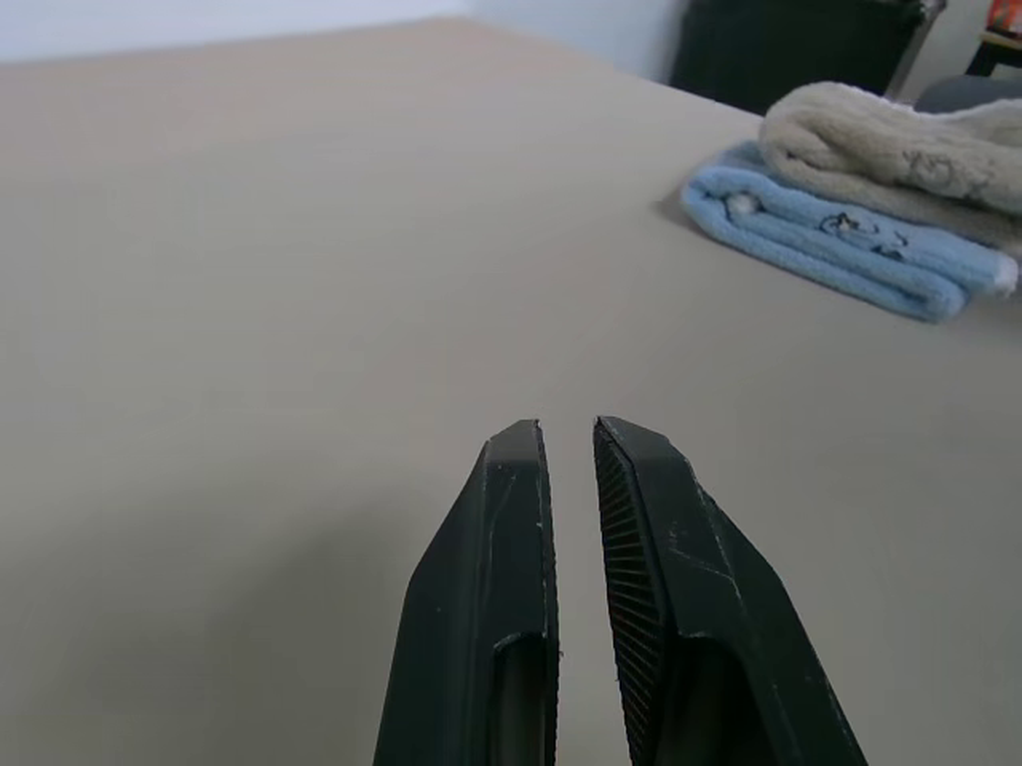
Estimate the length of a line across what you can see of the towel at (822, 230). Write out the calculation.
Actual size ≈ 14.6 cm
Edges: (696, 174), (970, 296)
Size in the image = sqrt((970 - 696)^2 + (296 - 174)^2) = 300 px
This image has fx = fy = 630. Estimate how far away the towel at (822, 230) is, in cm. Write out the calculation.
Distance from the camera = focal length * actual size / size in the image = 630 * 14.6 / 300 = 30.7 cm
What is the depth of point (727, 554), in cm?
6.7
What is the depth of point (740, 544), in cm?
6.8
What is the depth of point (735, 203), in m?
0.333
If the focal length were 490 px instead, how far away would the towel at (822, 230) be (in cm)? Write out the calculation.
Distance from the camera = focal length * actual size / size in the image = 490 * 14.6 / 300 = 23.8 cm
